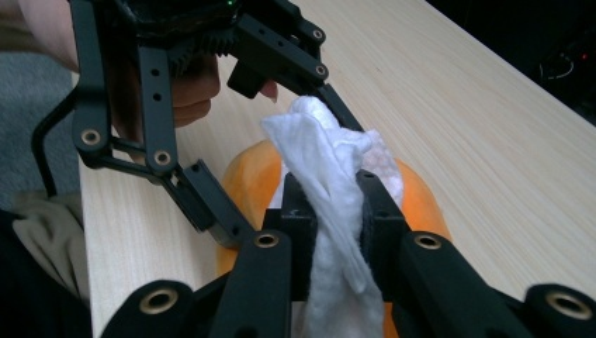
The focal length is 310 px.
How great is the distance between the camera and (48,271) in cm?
26.3

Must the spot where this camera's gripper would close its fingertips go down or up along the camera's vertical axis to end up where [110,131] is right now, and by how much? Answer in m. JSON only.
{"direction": "up", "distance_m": 0.020}

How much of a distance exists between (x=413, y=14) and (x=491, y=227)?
43.2 cm

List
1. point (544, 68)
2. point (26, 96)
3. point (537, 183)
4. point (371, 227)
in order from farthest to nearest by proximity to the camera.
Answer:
1. point (544, 68)
2. point (26, 96)
3. point (537, 183)
4. point (371, 227)

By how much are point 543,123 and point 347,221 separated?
0.455 metres

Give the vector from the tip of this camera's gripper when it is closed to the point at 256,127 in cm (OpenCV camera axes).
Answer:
(-4.9, -4.7, 18.4)

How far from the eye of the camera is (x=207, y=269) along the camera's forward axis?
20.4cm

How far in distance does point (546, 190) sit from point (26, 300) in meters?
0.487

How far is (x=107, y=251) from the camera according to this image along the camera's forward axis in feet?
0.653

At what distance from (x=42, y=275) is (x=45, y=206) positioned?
91 millimetres

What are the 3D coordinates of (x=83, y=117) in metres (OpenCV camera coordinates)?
(-0.073, -0.018, 0.104)

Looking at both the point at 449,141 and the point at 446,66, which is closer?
the point at 449,141

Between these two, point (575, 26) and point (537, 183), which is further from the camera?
point (575, 26)

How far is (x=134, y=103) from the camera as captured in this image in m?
0.130

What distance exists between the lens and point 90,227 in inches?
8.12

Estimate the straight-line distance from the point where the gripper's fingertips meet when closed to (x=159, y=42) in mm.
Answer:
86

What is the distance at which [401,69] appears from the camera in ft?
1.367

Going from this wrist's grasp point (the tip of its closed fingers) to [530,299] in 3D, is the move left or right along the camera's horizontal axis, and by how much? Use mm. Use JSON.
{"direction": "right", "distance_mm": 33}

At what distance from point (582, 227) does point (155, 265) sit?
381mm

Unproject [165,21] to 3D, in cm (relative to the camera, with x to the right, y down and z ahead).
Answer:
(-5.1, -5.6, 11.6)

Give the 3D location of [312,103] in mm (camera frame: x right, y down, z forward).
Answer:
(6, -24, 114)

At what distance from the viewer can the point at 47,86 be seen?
1.068 meters

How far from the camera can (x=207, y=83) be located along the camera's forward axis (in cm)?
16.7

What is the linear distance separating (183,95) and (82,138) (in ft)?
0.224

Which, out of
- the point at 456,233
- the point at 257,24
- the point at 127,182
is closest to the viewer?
the point at 257,24

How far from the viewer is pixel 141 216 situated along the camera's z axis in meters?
0.218
